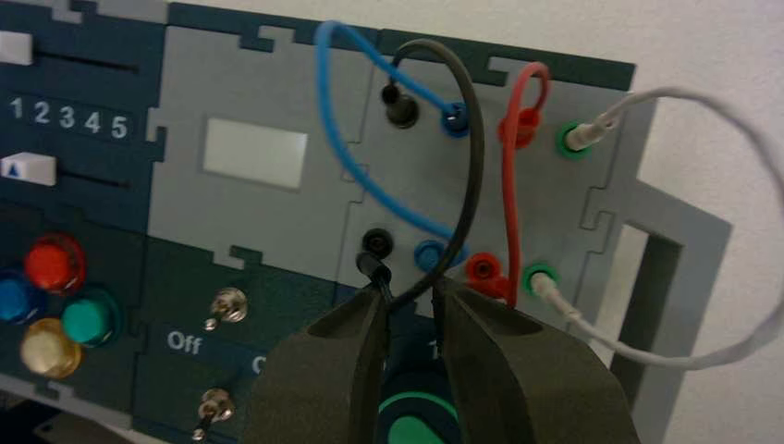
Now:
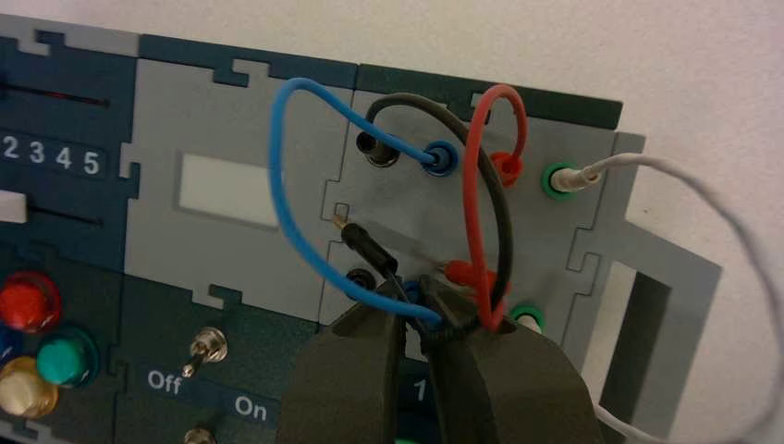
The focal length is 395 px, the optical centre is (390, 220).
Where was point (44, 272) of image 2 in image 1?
[71, 234]
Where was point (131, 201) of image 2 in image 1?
[157, 164]
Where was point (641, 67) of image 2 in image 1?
[651, 46]
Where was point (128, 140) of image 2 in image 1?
[156, 104]
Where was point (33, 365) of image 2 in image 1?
[58, 325]
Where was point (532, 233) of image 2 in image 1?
[547, 192]
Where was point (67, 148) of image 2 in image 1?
[96, 113]
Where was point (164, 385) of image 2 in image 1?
[183, 345]
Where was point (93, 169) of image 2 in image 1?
[121, 133]
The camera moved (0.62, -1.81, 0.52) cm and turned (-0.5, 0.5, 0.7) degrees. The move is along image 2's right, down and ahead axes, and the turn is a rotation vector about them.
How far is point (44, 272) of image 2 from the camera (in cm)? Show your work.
Match in image 1: (71, 234)
Lens distortion: small
Corrected for the turn = (71, 234) rotated by (0.5, -0.5, -0.7) degrees = (66, 235)
Disparity in y = 235 − 272 = -37 px
Pixels from centre = 235 − 220 = 15 px
Depth = (focal length × move down − pixels from centre × move ahead) / disparity = (395 × (-1.81) − 15 × 0.52) / (-37) = (-714.95 − 7.8) / (-37) = -722.75 / (-37) = 19.5 cm
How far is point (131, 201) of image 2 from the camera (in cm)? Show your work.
Match in image 1: (157, 164)
Lens distortion: small
Corrected for the turn = (157, 164) rotated by (0.5, -0.5, -0.7) degrees = (151, 163)
Disparity in y = 163 − 201 = -38 px
Pixels from centre = 163 − 220 = -57 px
Depth = (focal length × move down − pixels from centre × move ahead) / disparity = (395 × (-1.81) − (-57) × 0.52) / (-38) = (-714.95 − (-29.64)) / (-38) = -685.31 / (-38) = 18.0 cm
